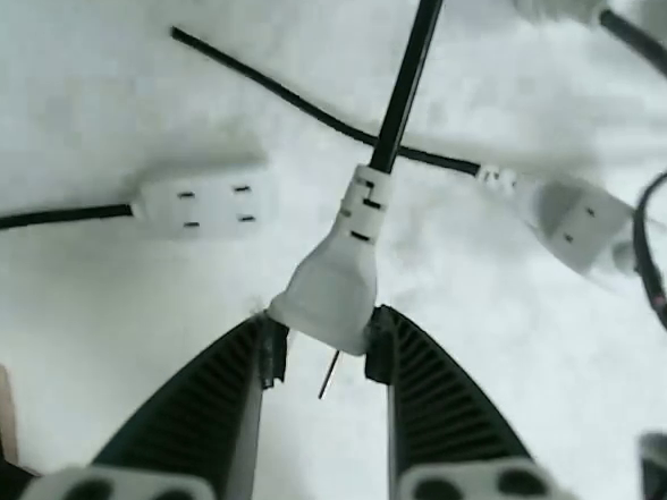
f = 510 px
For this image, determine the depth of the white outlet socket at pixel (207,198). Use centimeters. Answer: About 21.4 centimeters
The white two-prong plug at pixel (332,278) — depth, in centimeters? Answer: About 12.2 centimeters
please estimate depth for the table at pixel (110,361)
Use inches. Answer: About 9.5 inches
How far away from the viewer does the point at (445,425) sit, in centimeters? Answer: About 9.1 centimeters
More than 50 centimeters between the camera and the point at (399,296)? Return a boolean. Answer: False
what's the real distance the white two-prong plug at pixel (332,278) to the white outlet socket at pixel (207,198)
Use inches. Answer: About 4.3 inches
